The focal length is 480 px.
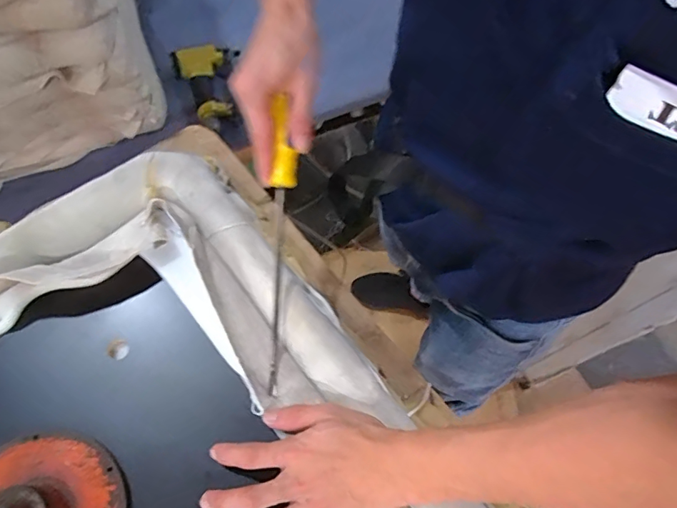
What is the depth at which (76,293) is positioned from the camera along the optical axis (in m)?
0.466

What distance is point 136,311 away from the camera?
1.540 ft

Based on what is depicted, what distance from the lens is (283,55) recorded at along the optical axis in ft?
1.412

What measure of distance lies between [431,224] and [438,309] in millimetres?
203

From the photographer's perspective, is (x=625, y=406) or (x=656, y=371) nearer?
(x=625, y=406)

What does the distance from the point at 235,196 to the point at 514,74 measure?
0.381 m

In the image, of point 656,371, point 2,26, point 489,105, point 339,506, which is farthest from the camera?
point 656,371

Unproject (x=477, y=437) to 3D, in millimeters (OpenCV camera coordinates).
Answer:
(94, 126, 333)

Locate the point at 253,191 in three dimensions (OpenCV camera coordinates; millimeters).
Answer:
(-111, -78, 618)

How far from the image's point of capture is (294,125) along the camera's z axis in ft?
1.469

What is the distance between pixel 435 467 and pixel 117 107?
0.809 m

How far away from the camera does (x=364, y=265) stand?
1.403 meters

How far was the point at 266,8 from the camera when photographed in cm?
42.4

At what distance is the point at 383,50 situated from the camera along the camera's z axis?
1237 mm

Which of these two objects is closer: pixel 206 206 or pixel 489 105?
pixel 489 105

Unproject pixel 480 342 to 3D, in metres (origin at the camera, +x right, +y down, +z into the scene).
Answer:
(0.158, 0.101, 0.555)

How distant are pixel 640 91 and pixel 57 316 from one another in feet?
1.594

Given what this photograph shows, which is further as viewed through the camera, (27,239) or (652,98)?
(27,239)

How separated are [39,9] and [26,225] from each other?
345 mm

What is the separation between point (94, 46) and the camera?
72.2 centimetres

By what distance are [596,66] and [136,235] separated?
0.416 metres

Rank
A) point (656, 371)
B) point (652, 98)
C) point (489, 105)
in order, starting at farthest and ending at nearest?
point (656, 371) > point (489, 105) > point (652, 98)

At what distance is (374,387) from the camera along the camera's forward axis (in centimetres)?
42.9
